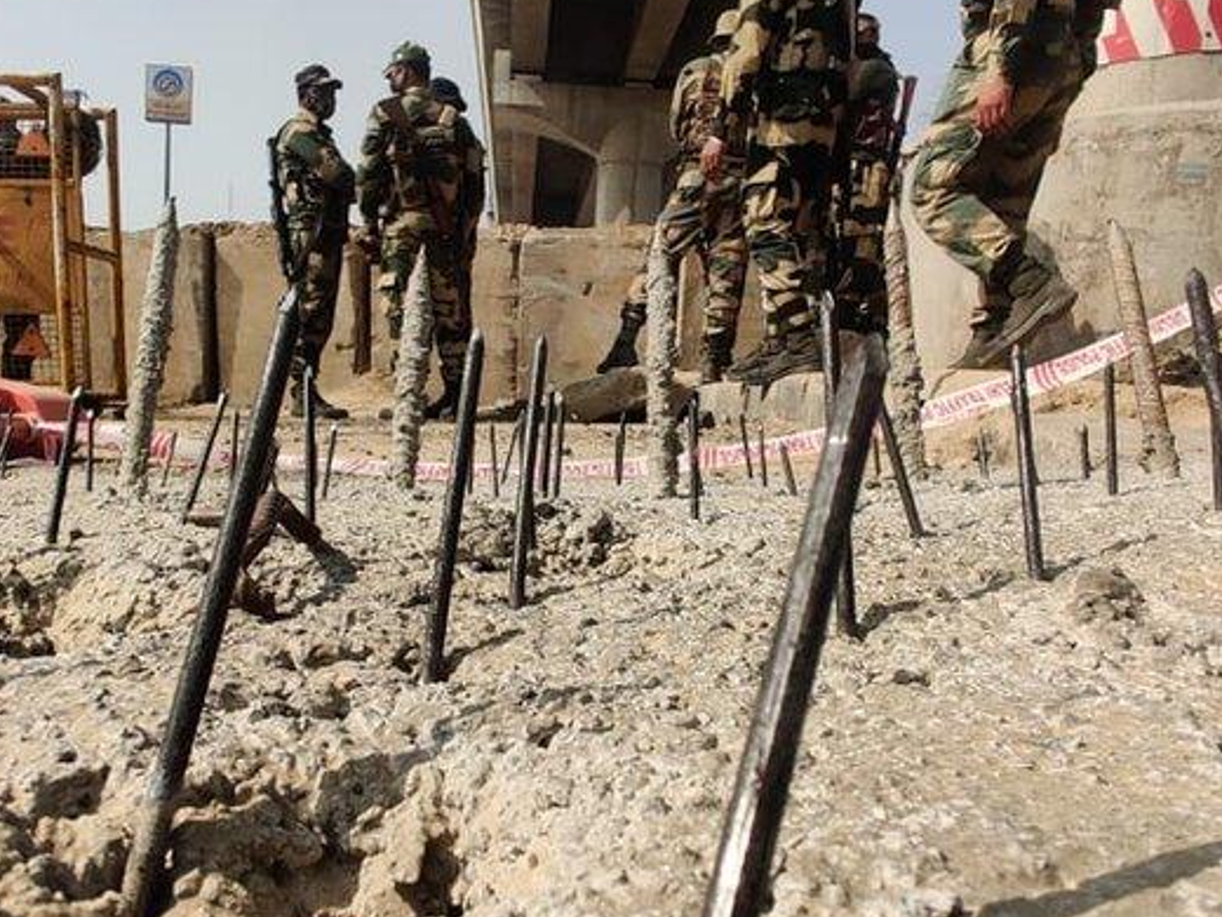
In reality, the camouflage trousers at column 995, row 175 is 0.37 m wide.
